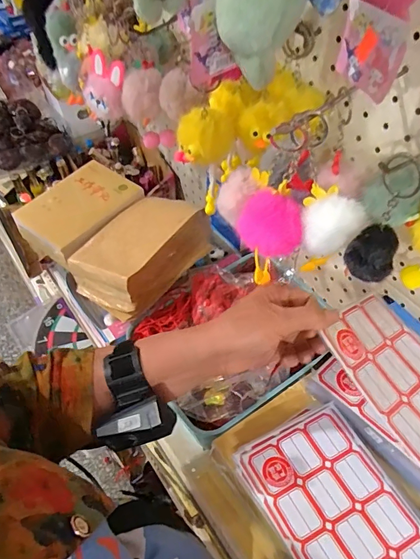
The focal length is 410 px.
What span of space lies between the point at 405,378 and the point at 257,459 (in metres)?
0.17

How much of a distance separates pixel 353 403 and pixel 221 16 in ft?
1.11

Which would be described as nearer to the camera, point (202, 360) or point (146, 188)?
point (202, 360)

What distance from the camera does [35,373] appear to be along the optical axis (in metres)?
0.36

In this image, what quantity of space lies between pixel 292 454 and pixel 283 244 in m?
0.24

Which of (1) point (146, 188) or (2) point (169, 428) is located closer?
(2) point (169, 428)

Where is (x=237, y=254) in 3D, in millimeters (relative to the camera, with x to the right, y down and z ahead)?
(44, -37, 681)

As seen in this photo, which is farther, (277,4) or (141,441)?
(141,441)

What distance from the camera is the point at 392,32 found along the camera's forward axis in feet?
0.96

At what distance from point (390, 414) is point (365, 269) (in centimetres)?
13.9

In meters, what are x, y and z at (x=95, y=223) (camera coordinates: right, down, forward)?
(-0.178, -0.083, 0.645)

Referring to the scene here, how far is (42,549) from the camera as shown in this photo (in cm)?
21.2

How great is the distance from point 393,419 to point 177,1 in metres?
0.42

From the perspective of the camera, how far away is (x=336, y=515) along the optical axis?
0.40 metres

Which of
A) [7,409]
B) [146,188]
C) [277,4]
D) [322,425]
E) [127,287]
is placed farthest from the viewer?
[146,188]

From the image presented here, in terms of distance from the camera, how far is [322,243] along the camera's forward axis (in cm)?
35.9

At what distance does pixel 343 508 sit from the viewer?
40.5 cm

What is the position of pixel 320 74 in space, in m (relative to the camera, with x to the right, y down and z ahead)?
(0.108, -0.201, 0.440)

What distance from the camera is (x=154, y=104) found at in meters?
0.52

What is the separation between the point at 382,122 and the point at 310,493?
0.37 metres

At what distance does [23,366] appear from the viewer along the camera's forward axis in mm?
377

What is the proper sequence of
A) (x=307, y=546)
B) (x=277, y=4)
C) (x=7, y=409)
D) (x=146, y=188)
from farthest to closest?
(x=146, y=188)
(x=307, y=546)
(x=7, y=409)
(x=277, y=4)

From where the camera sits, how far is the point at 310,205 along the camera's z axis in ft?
1.20
